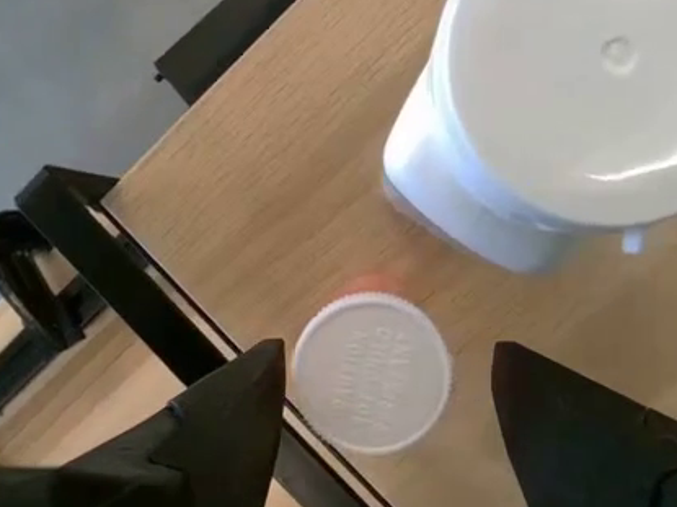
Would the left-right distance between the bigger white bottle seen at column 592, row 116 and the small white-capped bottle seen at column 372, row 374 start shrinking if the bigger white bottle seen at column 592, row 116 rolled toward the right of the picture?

no

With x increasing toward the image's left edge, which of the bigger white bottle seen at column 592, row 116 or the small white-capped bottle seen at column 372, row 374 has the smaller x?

the bigger white bottle

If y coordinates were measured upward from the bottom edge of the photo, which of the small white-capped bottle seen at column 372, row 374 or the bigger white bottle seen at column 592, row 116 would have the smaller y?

the small white-capped bottle

